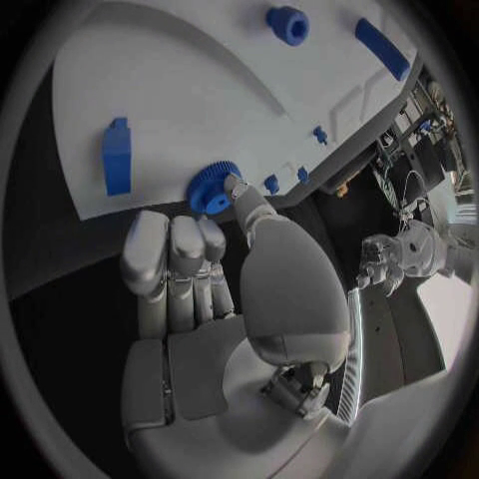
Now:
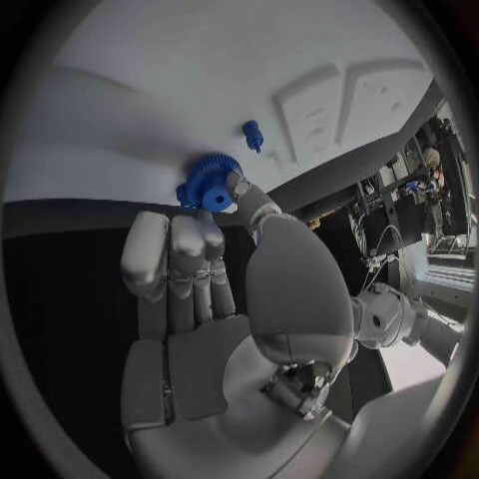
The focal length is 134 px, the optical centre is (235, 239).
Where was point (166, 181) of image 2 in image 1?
[262, 176]
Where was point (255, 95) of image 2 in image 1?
[323, 114]
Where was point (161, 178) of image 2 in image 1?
[260, 174]
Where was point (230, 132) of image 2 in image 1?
[306, 136]
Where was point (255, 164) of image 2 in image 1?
[312, 152]
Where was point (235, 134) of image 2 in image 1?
[308, 137]
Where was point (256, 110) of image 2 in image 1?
[321, 121]
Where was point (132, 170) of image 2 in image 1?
[248, 170]
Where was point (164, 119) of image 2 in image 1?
[282, 134]
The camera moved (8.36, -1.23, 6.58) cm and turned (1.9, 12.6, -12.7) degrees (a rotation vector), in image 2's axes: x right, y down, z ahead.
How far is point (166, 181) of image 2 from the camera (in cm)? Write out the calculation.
Match in image 1: (262, 176)
Lens distortion: too large to triangulate
Depth by eye ~ 12.3 cm
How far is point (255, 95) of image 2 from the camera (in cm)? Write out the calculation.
Match in image 1: (323, 114)
Lens distortion: too large to triangulate
Depth by eye ~ 6.9 cm
